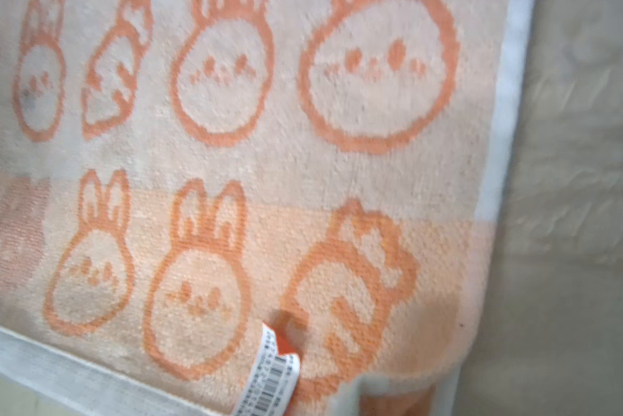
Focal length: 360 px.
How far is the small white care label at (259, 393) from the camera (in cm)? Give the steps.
Real size ≈ 1.6 cm
Edge pixels: (244, 388), (287, 404)
Size in the image = √((287 − 244)² + (404 − 388)²) = 46 px
Distance = focal length × real size ÷ size in the image = 360 × 1.6 ÷ 46 = 12.5 cm
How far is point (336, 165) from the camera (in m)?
0.113
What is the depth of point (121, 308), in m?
0.152
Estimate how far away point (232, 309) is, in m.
0.129
